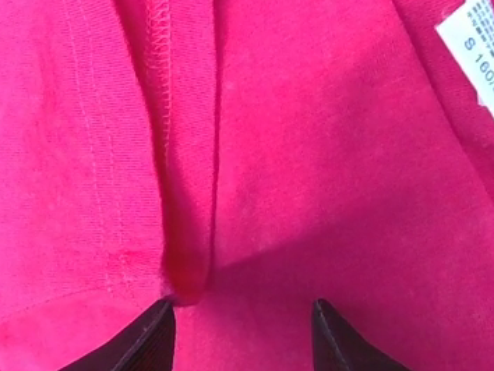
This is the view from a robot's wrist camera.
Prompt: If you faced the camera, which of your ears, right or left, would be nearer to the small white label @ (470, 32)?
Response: left

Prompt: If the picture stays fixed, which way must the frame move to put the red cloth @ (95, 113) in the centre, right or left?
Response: left

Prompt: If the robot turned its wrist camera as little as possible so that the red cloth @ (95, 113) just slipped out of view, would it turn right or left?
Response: right

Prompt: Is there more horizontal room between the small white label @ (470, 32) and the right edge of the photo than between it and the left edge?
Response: no

